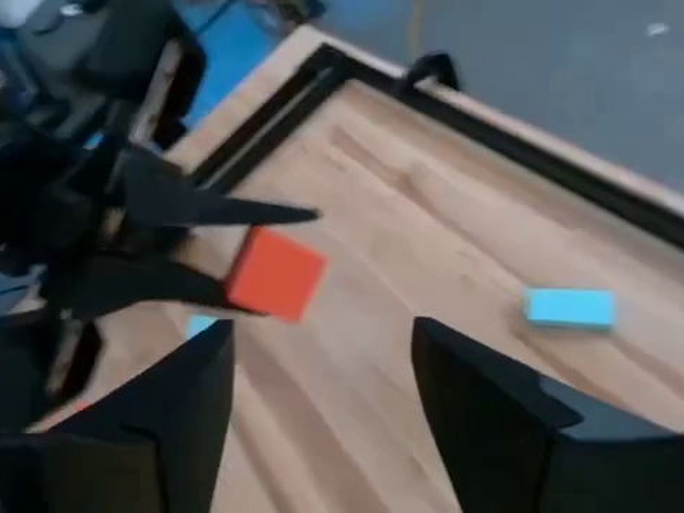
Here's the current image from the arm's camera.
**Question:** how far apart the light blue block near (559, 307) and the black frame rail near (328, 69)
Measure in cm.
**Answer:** 45.1

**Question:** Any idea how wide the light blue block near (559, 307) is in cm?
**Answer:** 3.2

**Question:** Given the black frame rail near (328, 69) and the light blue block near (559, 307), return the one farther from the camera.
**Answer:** black frame rail

